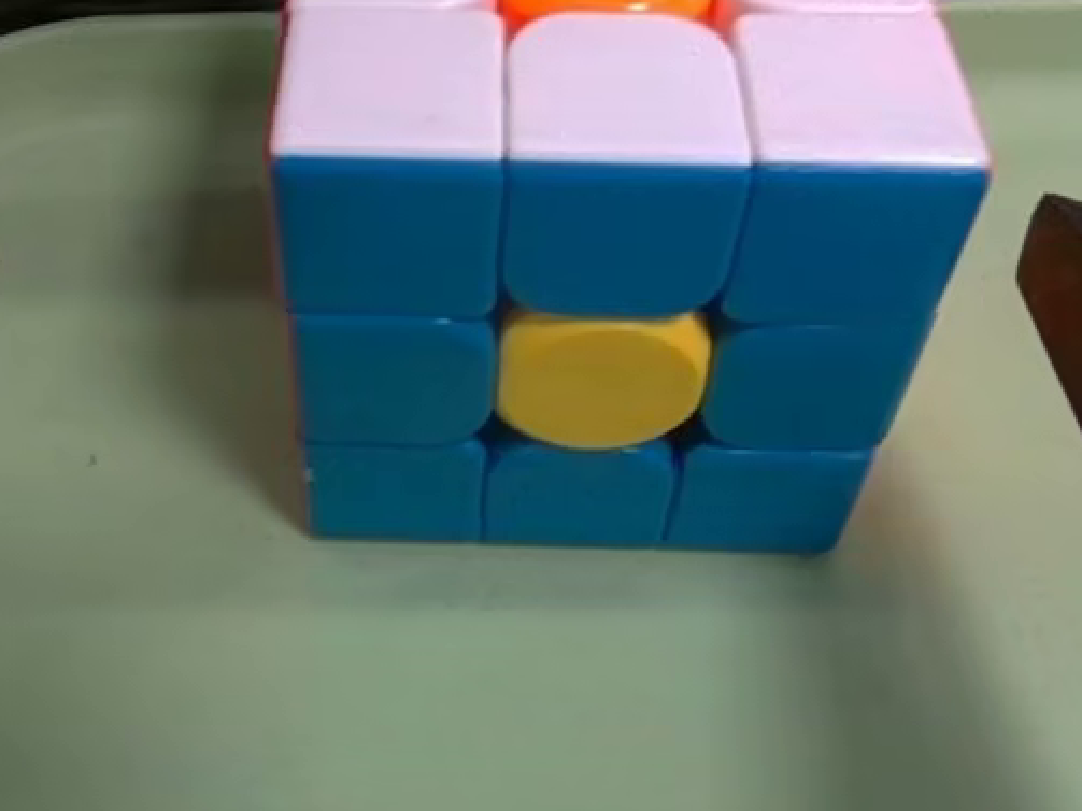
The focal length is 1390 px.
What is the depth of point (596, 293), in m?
0.12
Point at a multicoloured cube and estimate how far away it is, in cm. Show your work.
Position in the image: (633, 166)
Opposite edges: (271, 159), (985, 181)
Apparent size = sqrt((985 - 271)^2 + (181 - 159)^2) = 714 px
Actual size ≈ 5.4 cm
Depth = focal length * actual size / apparent size = 1390 * 5.4 / 714 = 10.5 cm
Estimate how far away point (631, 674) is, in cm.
13.7
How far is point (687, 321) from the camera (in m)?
0.12
